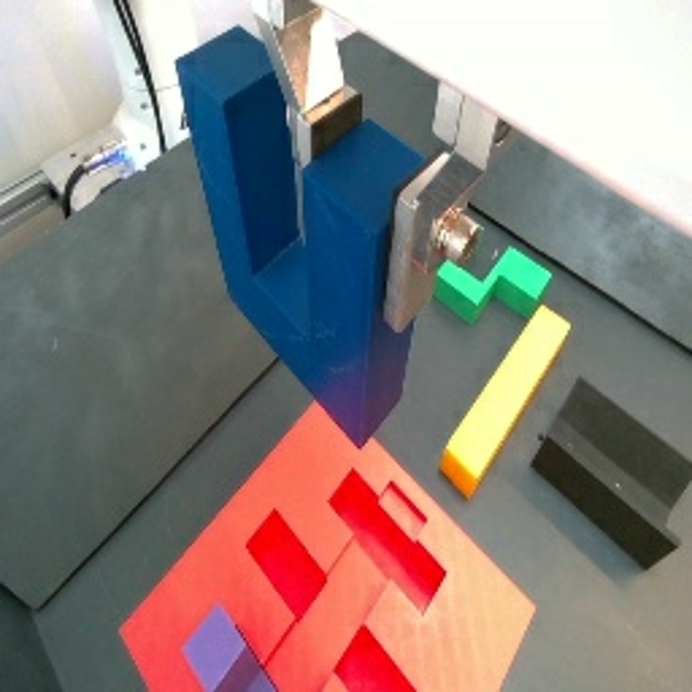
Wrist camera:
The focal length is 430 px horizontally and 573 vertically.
Is it correct to say that the dark blue U-shaped block at column 317, row 298 sits farther from the camera than the green block at column 514, row 279?
1. no 2. yes
Answer:
1.
Which direction, left or right, should a viewer glance to move from the green block at column 514, row 279 over to the dark blue U-shaped block at column 317, row 298 in this picture?
1. left 2. right
Answer:
1.
With the camera looking straight north, which compass direction, east or west, leads from the long yellow bar at column 468, row 452 toward the dark blue U-shaped block at column 317, row 298?
1. west 2. east
Answer:
1.
If they were matching objects, which would take up fewer pixels in this wrist-camera shot, the dark blue U-shaped block at column 317, row 298 or the green block at column 514, row 279?
1. the dark blue U-shaped block 2. the green block
Answer:
2.
